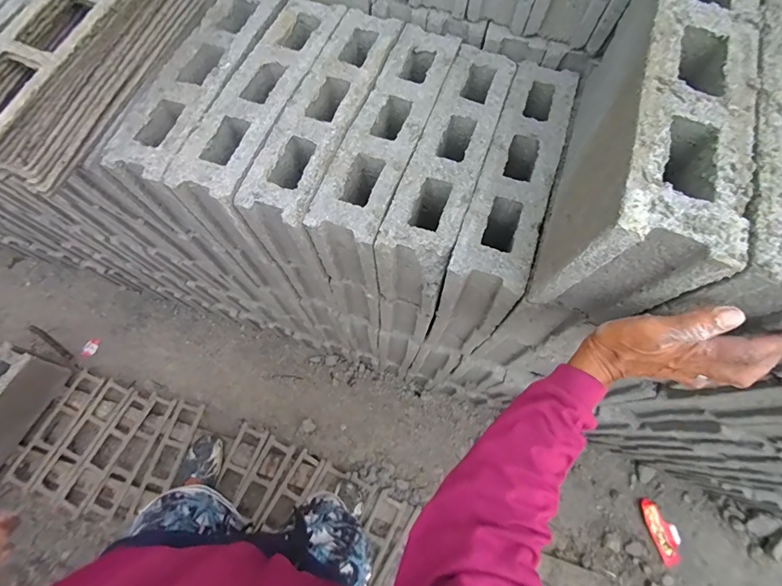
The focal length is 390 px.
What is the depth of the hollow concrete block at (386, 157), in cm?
65.3
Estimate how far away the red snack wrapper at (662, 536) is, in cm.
127.8
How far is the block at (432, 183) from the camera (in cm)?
64.0
